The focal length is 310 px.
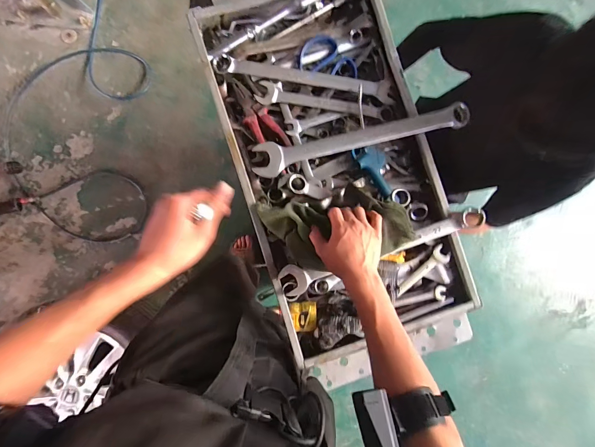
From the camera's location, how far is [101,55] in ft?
4.049

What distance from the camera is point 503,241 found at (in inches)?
57.21

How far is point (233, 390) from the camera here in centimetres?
31.4

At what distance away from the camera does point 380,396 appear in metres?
0.327

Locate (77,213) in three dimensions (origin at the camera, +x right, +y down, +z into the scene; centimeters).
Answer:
(-87.8, -3.9, 123.2)

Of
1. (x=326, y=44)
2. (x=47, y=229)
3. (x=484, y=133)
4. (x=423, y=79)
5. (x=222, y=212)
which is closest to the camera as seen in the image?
(x=222, y=212)

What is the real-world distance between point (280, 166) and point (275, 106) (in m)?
0.122

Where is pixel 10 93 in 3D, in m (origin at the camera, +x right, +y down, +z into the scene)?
(-1.119, -0.505, 1.205)

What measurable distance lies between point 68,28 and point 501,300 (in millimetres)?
2206

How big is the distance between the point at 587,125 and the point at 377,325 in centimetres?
44.4

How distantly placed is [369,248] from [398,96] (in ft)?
1.023

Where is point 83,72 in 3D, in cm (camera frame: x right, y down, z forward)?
(-86.0, -60.4, 124.0)

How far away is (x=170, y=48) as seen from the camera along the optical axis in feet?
4.187

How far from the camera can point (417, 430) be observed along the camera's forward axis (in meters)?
0.314

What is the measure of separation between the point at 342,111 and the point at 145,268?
0.438m

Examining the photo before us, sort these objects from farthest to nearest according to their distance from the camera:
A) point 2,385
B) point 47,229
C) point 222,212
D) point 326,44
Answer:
1. point 47,229
2. point 326,44
3. point 222,212
4. point 2,385

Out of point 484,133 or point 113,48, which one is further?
point 113,48

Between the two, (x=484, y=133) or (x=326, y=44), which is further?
(x=484, y=133)

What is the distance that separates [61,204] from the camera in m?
1.216

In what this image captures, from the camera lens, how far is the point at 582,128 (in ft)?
1.562

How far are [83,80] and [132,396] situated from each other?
1.397 metres

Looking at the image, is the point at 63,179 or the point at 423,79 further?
the point at 423,79

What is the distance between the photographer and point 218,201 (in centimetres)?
35.9
